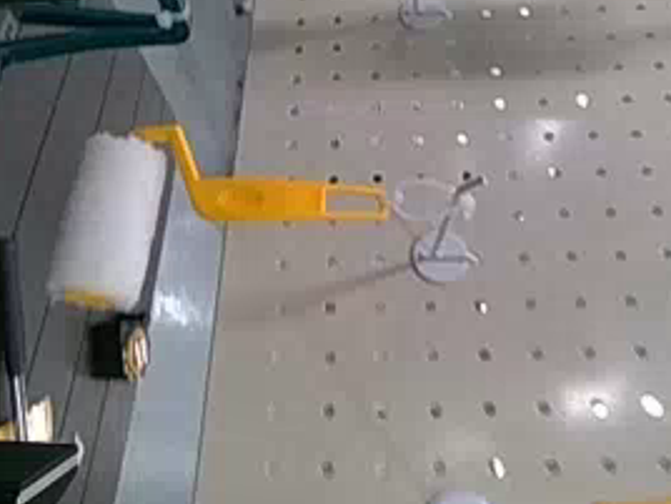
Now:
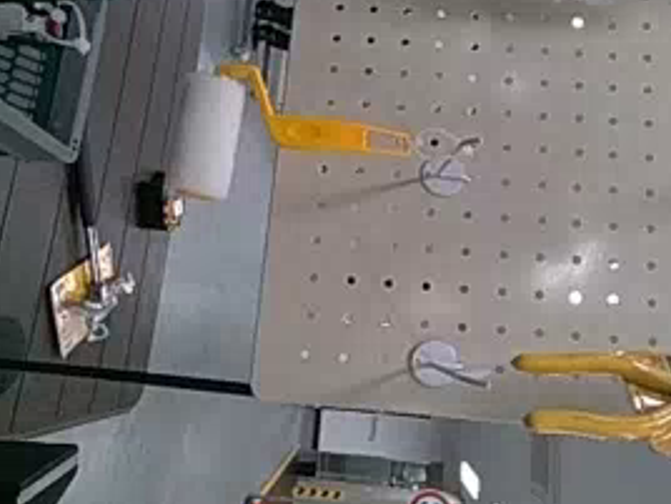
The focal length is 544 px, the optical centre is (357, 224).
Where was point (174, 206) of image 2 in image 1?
[135, 350]
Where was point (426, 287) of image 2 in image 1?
[436, 412]
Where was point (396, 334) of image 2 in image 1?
[401, 487]
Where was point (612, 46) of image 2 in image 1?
[623, 89]
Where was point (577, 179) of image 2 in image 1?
[617, 245]
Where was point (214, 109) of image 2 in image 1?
[116, 177]
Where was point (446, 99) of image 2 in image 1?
[433, 164]
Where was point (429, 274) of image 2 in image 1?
[437, 393]
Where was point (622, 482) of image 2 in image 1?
out of view
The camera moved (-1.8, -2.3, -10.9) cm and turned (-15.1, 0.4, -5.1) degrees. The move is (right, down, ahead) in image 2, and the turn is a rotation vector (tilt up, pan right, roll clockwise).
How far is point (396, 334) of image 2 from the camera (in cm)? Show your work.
Match in image 1: (401, 487)
Lens distortion: small
Corrected for the turn = (401, 487) rotated by (15.1, -0.4, 5.1) degrees = (378, 329)
Disparity in x = 378 − 396 = -18 px
Pixels from centre = 378 − 357 = 21 px
Depth = (focal length × move right − pixels from centre × move ahead) / disparity = (544 × (-1.8) − 21 × (-10.9)) / (-18) = (-979.2 − (-228.9)) / (-18) = -750.3 / (-18) = 41.7 cm
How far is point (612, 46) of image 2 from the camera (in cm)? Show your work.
Match in image 1: (623, 89)
Lens distortion: small
Corrected for the turn = (623, 89) rotated by (15.1, -0.4, 5.1) degrees = (664, -49)
Disparity in y = -49 − 46 = -95 px
Pixels from centre = -49 − 224 = -273 px
Depth = (focal length × move down − pixels from centre × move ahead) / disparity = (544 × (-2.3) − (-273) × (-10.9)) / (-95) = (-1251.2 − 2975.7) / (-95) = -4226.9 / (-95) = 44.5 cm
